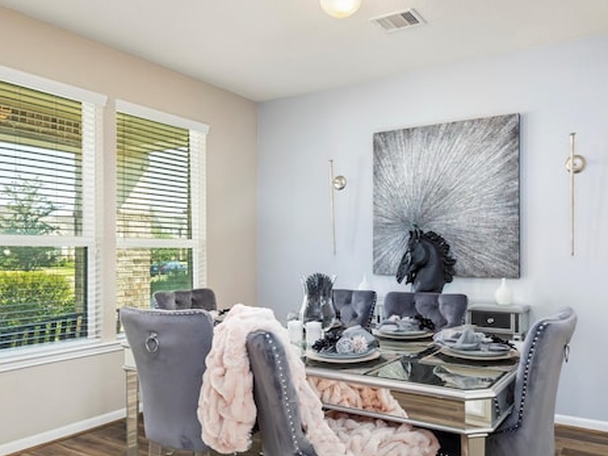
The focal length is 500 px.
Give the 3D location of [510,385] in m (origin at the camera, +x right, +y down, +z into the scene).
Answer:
(0.79, 0.60, 1.85)

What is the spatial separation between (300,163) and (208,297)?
175cm

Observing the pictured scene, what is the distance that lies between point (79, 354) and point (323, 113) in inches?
112

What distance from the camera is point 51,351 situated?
11.3 ft

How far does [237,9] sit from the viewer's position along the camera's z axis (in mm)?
3174

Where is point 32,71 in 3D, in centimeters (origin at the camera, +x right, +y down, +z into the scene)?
(-175, -101, 341)

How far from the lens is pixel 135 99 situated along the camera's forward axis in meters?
4.06

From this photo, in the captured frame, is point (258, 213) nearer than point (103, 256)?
No

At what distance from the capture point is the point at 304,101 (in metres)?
4.85

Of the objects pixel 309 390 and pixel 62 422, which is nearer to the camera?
pixel 309 390

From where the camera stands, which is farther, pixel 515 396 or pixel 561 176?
pixel 561 176

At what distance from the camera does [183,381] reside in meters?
2.17

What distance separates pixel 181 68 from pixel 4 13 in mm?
1302

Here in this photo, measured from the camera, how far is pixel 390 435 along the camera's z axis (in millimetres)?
1747

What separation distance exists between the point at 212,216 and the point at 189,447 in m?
2.73

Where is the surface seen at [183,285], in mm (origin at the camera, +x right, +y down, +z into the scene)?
(-1050, 509, 4460)

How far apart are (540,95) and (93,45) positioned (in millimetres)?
3247

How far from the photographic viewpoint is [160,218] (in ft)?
14.1

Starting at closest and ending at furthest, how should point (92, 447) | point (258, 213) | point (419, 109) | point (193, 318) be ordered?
point (193, 318)
point (92, 447)
point (419, 109)
point (258, 213)

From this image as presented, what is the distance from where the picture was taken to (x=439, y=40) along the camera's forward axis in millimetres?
3542

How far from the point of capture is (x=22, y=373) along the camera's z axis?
3274 mm

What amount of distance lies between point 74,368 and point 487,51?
3748 millimetres

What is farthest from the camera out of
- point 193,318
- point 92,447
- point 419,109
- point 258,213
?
point 258,213
